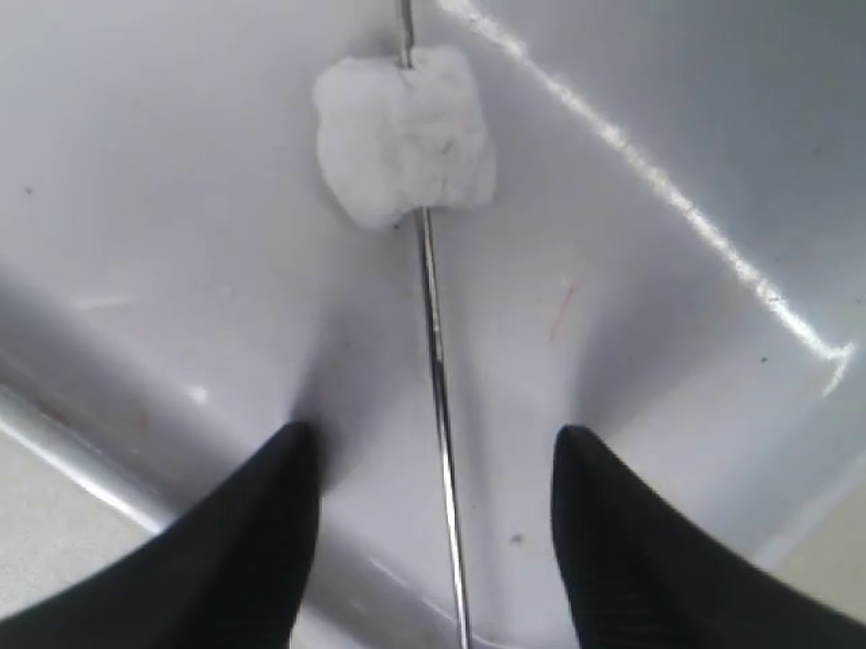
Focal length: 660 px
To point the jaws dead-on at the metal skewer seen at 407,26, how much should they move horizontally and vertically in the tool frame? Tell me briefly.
Translate 5 mm left and 74 mm up.
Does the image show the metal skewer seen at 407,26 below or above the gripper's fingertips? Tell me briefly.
In the image, the metal skewer seen at 407,26 is above the gripper's fingertips.
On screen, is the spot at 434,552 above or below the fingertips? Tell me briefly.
The spot at 434,552 appears below the fingertips in the frame.
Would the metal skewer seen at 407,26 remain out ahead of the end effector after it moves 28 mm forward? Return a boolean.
false
